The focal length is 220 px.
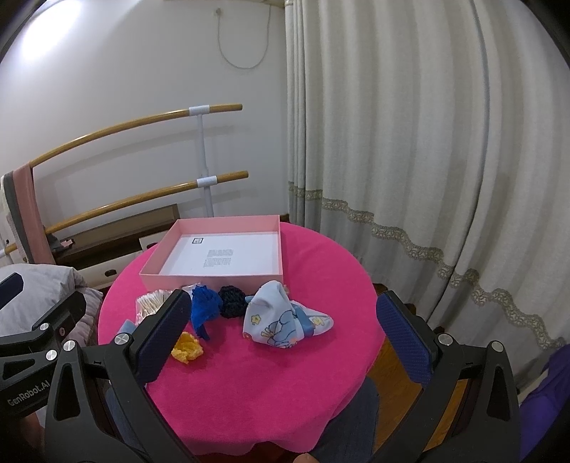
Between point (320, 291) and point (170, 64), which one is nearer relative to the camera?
point (320, 291)

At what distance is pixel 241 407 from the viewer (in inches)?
8.46

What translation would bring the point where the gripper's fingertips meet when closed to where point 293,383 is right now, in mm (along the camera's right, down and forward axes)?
(14, 175, 120)

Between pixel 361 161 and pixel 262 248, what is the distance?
3.090ft

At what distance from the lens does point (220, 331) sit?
1.085 ft

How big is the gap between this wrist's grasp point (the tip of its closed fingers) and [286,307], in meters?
0.180

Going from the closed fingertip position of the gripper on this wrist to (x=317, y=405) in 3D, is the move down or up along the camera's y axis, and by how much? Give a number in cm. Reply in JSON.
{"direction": "down", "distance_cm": 19.2}

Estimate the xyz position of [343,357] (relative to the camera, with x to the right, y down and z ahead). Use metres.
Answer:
(0.093, 0.191, 0.283)

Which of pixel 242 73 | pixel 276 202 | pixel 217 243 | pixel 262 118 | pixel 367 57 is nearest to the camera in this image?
pixel 217 243

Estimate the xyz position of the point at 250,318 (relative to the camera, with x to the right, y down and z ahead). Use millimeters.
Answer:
(-46, 129, 300)

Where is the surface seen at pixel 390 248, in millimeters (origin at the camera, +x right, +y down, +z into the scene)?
(661, 113, 1214)

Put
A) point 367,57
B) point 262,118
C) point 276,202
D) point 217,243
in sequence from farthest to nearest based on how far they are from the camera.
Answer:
point 276,202
point 262,118
point 367,57
point 217,243

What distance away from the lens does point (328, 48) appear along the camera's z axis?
1.005 metres

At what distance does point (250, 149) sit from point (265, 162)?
0.661ft

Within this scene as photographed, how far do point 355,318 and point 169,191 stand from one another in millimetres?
1332

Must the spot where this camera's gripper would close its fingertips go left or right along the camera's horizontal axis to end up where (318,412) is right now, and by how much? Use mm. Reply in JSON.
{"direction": "right", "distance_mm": 46}

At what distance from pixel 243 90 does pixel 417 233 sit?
5.386ft

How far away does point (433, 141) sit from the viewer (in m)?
0.746

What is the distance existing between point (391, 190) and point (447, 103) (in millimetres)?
562

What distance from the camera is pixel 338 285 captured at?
1.396 ft

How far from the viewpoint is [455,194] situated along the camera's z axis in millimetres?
769

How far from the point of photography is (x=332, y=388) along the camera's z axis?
9.39 inches

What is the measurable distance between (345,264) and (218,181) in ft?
3.877

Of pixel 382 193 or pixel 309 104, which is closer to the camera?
pixel 382 193

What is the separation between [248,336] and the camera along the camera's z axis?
11.85 inches

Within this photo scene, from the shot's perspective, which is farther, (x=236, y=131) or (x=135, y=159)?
(x=236, y=131)

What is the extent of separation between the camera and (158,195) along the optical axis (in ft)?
4.107
